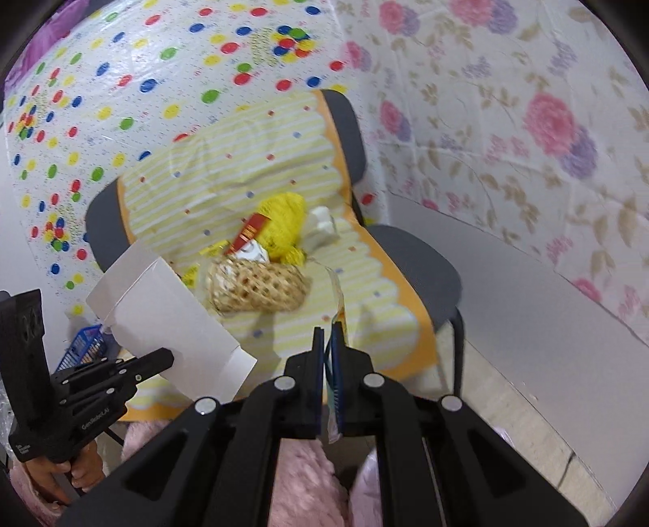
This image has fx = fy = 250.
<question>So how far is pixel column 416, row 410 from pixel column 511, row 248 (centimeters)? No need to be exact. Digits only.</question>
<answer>55</answer>
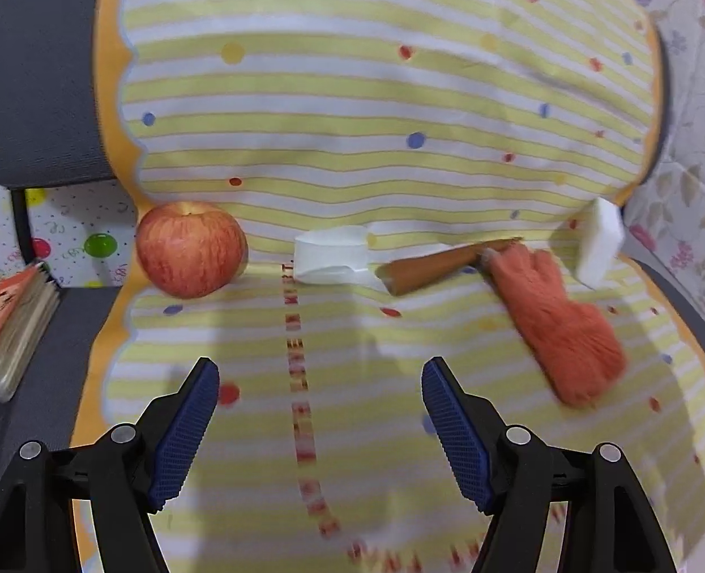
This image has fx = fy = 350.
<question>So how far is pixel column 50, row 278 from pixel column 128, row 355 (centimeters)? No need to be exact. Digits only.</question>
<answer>12</answer>
